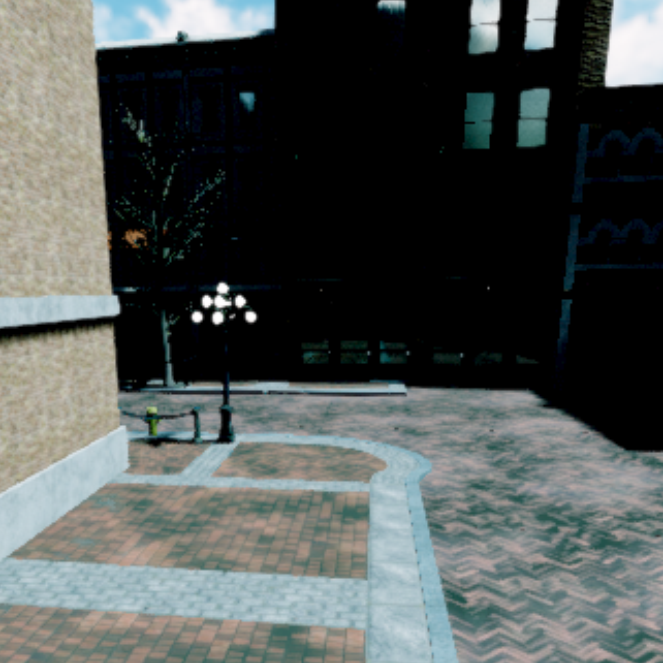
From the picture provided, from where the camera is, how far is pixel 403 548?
9072 millimetres

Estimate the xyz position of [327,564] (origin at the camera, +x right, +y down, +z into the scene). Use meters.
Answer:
(-0.06, 3.15, 8.45)

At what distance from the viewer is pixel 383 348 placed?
2612 centimetres

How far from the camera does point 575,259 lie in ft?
81.3

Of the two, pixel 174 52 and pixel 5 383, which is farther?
pixel 174 52

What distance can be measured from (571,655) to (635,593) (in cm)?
200

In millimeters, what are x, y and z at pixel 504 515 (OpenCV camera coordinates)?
(2867, 3151, 11043)

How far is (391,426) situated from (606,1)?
52.8 feet

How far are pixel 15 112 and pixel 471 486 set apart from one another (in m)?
9.86

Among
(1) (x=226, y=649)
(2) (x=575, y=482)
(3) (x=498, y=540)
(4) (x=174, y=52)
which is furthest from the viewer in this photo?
(4) (x=174, y=52)

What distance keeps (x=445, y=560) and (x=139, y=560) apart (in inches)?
167

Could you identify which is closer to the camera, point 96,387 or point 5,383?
point 5,383

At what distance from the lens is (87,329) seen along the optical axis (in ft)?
38.5

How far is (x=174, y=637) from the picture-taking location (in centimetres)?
640

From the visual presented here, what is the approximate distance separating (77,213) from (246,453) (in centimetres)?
611

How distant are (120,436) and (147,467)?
35.6 inches

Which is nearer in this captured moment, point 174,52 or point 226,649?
point 226,649

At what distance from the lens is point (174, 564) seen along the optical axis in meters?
8.28

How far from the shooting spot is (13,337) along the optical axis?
30.1 ft

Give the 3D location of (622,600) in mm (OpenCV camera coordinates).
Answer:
(3516, 3314, 7978)

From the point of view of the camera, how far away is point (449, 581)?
328 inches

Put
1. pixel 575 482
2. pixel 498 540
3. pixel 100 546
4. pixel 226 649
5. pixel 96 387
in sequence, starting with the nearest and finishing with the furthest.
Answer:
1. pixel 226 649
2. pixel 100 546
3. pixel 498 540
4. pixel 96 387
5. pixel 575 482

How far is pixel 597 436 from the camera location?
17.3 metres
